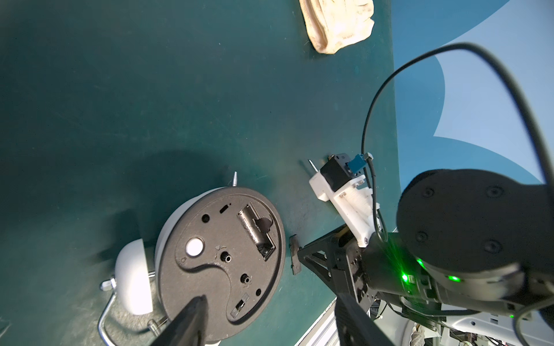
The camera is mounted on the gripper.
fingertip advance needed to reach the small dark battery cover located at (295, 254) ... 14.9cm
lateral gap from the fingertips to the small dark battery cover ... right: 3.1cm
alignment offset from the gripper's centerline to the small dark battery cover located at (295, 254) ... right: 3.1cm, down: 12.5cm
